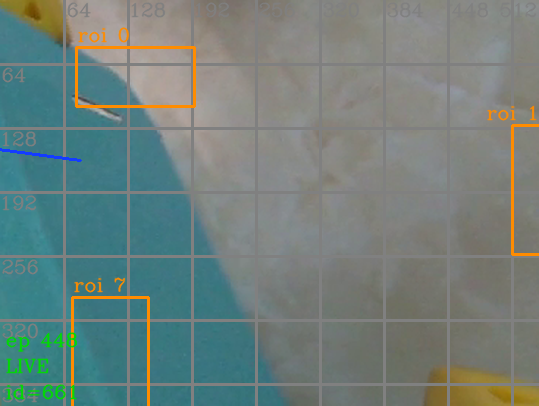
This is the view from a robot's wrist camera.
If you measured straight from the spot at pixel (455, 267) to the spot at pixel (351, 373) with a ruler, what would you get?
About 6.1 cm.
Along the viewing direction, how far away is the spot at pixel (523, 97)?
About 24.1 cm.
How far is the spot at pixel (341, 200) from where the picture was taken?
About 26.0 cm.
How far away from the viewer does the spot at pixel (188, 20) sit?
About 30.5 cm.
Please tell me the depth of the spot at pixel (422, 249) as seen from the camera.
About 24.5 cm.
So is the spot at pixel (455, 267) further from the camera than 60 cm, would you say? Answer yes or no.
No.
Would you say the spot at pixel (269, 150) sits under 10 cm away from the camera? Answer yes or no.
No.
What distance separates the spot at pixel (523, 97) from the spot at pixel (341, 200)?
About 8.4 cm.
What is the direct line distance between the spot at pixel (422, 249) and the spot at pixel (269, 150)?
About 8.2 cm.
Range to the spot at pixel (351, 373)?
About 24.7 cm.
